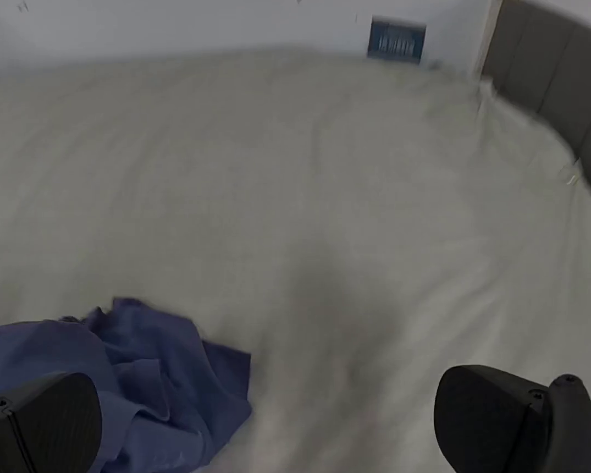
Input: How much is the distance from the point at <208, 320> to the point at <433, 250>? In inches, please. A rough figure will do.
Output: 9 inches
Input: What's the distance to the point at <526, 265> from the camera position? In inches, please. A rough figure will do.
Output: 11 inches
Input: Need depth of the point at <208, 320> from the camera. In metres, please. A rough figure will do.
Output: 0.24 metres
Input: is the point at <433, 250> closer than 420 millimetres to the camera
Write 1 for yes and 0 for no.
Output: 1
